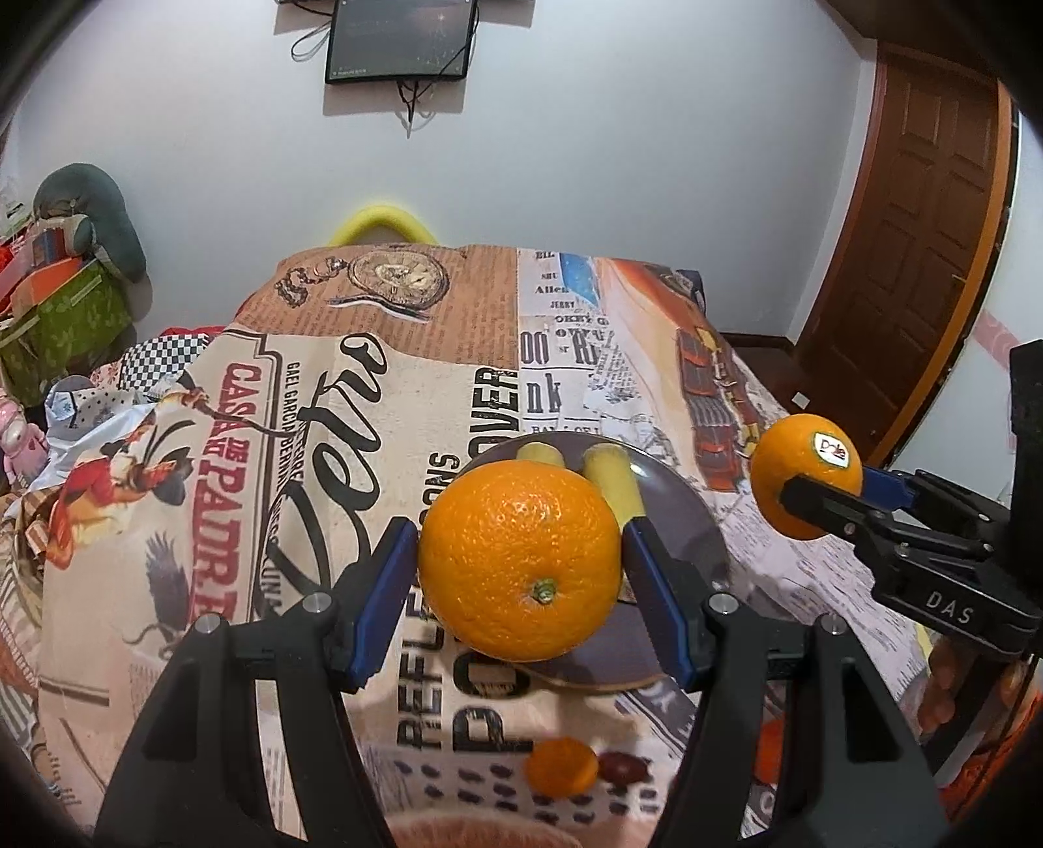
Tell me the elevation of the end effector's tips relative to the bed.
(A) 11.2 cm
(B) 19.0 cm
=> A
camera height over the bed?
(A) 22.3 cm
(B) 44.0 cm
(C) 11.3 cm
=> A
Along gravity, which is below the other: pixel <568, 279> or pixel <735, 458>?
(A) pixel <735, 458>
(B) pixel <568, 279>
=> A
